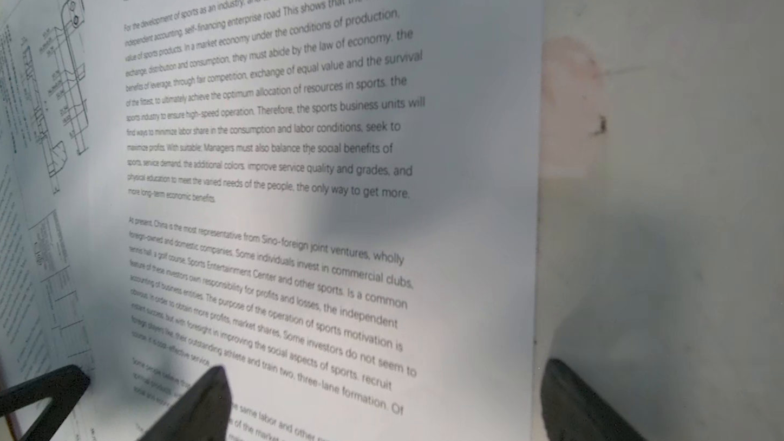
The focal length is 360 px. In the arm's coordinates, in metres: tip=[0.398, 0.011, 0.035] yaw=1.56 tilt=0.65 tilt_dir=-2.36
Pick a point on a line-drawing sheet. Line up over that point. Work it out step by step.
Line-drawing sheet: pixel (42, 103)
Going straight down, the gripper lands at: (406, 345)
Error right in the picture ≈ -0.221 m
Error up in the picture ≈ 0.086 m
Picture right, in the arm's axes = (cos(yaw), sin(yaw)) = (cos(1.56), sin(1.56)) = (0.011, 1.000)
Picture up, in the arm's axes = (-sin(yaw), cos(yaw)) = (-1.000, 0.011)
Move = error right * picture right + error up * picture up = -0.221 * (0.011, 1.000) + 0.086 * (-1.000, 0.011) = (-0.088, -0.220) m
Target = tip + move = (0.398, 0.011) + (-0.088, -0.220) = (0.310, -0.209) m
Distance to move = sqrt((-0.088)^2 + (-0.220)^2) = 0.237 m
Lined up before the move (within 0.02 m)? 0.237 >= 0.02, so no
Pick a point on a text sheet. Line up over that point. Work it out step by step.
Text sheet: pixel (329, 86)
Going straight down, the gripper lands at: (406, 345)
Error right in the picture ≈ -0.026 m
Error up in the picture ≈ 0.077 m
Picture right, in the arm's axes = (cos(yaw), sin(yaw)) = (cos(1.56), sin(1.56)) = (0.011, 1.000)
Picture up, in the arm's axes = (-sin(yaw), cos(yaw)) = (-1.000, 0.011)
Move = error right * picture right + error up * picture up = -0.026 * (0.011, 1.000) + 0.077 * (-1.000, 0.011) = (-0.077, -0.025) m
Target = tip + move = (0.398, 0.011) + (-0.077, -0.025) = (0.321, -0.014) m
Distance to move = sqrt((-0.077)^2 + (-0.025)^2) = 0.081 m
Lined up before the move (within 0.02 m)? 0.081 >= 0.02, so no
